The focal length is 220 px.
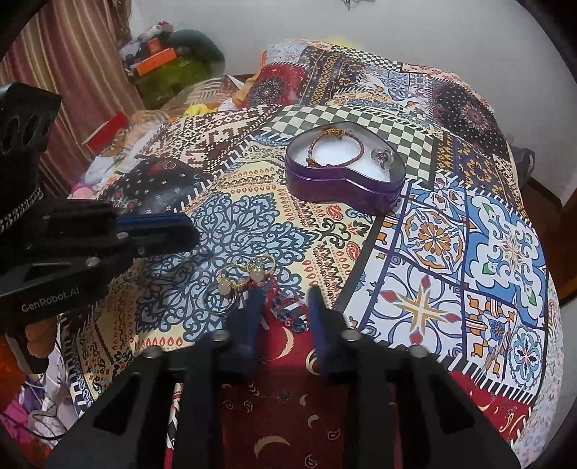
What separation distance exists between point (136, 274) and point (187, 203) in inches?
3.54

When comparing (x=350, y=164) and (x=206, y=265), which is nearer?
(x=206, y=265)

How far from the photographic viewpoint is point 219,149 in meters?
0.261

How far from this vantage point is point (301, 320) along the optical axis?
0.113 metres

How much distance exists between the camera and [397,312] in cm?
11.4

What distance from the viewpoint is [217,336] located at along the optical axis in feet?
0.251

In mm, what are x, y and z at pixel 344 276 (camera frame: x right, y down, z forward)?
(39, 23, 133)

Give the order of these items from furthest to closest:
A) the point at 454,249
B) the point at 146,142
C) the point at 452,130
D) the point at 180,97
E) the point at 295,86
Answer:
the point at 180,97 > the point at 295,86 > the point at 452,130 > the point at 146,142 > the point at 454,249

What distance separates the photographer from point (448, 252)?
5.49 inches

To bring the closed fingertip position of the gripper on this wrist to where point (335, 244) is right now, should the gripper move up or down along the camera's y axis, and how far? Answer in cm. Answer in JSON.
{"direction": "up", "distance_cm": 3.2}

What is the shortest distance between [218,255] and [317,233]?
7.1 centimetres

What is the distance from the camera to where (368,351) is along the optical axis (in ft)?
0.220

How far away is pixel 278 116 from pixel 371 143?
0.138m

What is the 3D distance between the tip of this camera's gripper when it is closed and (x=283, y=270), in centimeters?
1.9

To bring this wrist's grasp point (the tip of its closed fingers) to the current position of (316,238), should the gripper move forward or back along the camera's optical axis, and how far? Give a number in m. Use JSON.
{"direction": "forward", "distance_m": 0.025}

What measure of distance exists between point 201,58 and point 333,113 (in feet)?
5.344

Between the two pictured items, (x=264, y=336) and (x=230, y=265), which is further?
(x=230, y=265)

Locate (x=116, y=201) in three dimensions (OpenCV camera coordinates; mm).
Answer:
(-197, -44, 211)

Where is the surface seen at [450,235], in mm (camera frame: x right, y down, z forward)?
(143, -3, 148)

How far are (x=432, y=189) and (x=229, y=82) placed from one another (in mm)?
996

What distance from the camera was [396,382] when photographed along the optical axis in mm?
61

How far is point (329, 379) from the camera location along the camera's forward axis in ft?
0.212

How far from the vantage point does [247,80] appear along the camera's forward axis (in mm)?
595

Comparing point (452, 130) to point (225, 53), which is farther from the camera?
point (225, 53)

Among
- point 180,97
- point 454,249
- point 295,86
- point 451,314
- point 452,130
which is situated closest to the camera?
point 451,314

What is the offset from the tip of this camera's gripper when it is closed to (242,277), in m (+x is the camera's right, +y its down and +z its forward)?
(-0.025, -0.012, 0.006)

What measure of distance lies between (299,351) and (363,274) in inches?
2.53
